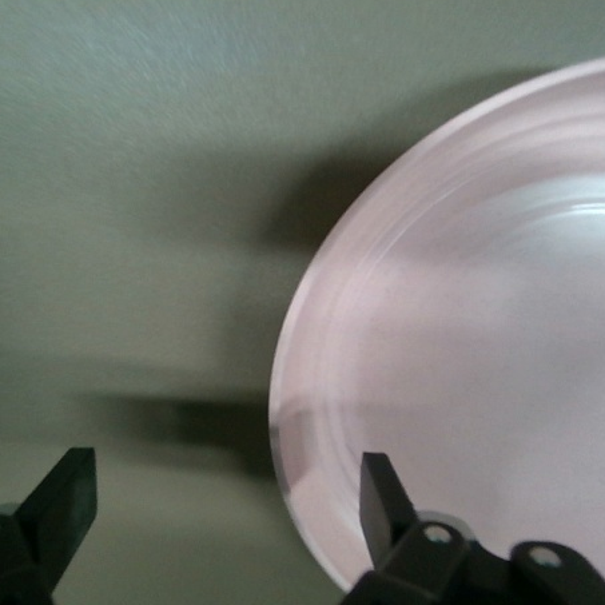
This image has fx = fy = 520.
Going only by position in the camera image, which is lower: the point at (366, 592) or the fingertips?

In the camera image, the point at (366, 592) appears lower than the fingertips.

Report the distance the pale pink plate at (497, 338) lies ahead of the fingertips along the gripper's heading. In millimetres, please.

8 millimetres more.

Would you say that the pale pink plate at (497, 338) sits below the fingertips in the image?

No.

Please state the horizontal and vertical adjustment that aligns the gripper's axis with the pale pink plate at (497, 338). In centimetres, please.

Move 8.7 centimetres to the right and 4.6 centimetres up.

